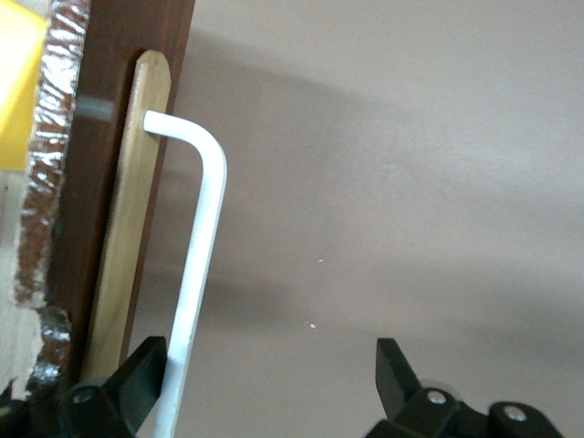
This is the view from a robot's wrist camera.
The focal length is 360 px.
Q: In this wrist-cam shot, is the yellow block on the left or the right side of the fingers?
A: Left, as far as I can tell.
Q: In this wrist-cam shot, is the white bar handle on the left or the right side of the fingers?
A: Left, as far as I can tell.
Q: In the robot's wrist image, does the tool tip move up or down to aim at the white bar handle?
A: The gripper should go up.
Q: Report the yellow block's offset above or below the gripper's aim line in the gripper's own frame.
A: That's 14.0cm up, gripper frame.
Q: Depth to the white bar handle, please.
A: Around 13.3cm.
